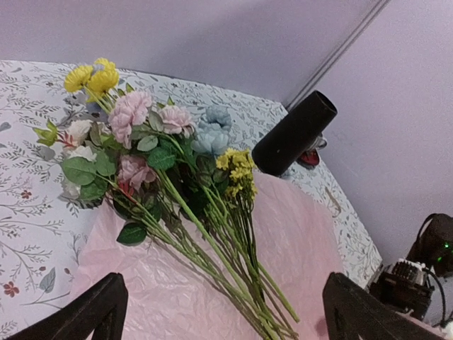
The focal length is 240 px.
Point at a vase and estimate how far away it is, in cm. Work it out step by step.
Location: (296, 131)
Endpoints: (281, 120), (307, 147)
Span in the image = √((307 - 281)² + (147 - 120)²) = 37 px
Actual span ≈ 8.2 cm
Depth = focal length · actual span / span in the image = 240 · 8.2 / 37 = 53.2 cm
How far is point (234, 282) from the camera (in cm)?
33.6
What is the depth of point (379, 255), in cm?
63.5
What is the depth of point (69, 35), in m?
0.379
